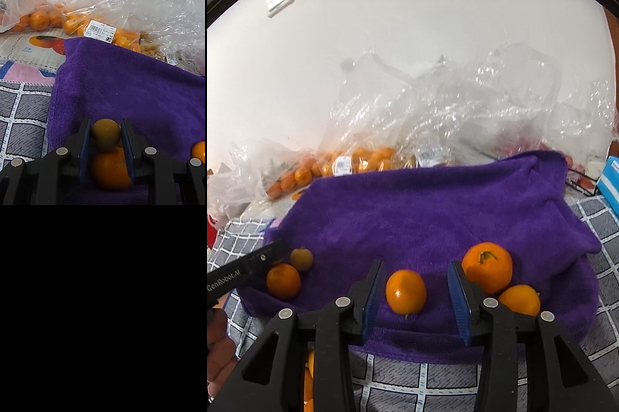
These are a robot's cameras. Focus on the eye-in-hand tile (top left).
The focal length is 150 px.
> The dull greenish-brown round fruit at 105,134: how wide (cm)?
About 2.2cm, judging by the image.
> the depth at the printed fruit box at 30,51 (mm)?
Looks like 206mm.
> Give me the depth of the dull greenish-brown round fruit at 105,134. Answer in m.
It's about 0.105m away.
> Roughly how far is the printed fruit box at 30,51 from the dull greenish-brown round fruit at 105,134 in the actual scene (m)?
Around 0.176m.
